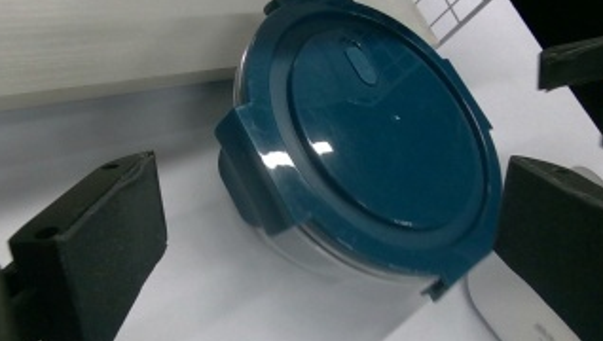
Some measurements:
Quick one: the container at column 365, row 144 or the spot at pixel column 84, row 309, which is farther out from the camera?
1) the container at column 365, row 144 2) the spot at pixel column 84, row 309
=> 1) the container at column 365, row 144
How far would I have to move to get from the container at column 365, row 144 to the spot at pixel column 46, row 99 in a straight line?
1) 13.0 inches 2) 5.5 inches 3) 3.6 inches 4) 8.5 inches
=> 2) 5.5 inches
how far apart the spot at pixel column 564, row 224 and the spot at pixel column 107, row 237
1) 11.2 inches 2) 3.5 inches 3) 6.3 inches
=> 2) 3.5 inches
